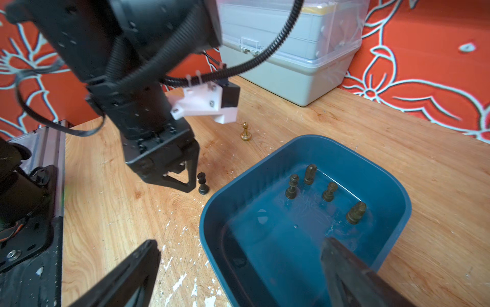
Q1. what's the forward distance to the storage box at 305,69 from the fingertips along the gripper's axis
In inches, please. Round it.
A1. 15 inches or so.

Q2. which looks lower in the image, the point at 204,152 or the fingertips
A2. The fingertips are lower in the image.

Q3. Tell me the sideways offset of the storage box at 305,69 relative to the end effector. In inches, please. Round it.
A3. About 6 inches to the right.

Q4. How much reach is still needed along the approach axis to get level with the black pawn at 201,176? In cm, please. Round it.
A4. It's 18 centimeters.

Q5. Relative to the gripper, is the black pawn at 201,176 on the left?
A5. yes

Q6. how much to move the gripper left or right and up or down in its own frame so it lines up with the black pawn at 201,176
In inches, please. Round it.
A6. You'd move 3 inches to the left and 3 inches down.

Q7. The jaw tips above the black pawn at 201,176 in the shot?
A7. No.

